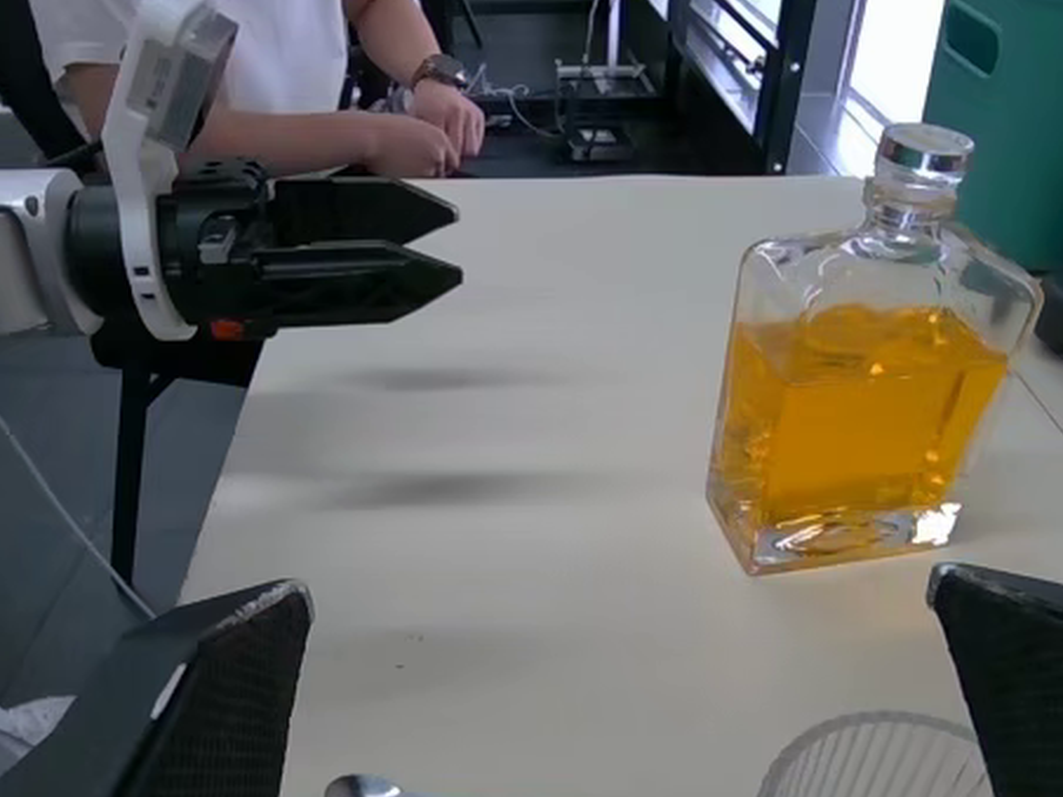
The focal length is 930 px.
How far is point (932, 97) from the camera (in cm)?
56.5
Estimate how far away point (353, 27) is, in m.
1.028
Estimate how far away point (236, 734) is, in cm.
7.9
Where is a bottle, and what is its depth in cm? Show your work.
Pixel: (878, 330)
Edges: (847, 559), (915, 125)
Apparent span = √((915 - 847)² + (559 - 125)²) = 439 px
Actual span ≈ 15.9 cm
Depth = focal length × actual span / apparent span = 930 × 15.9 / 439 = 33.7 cm
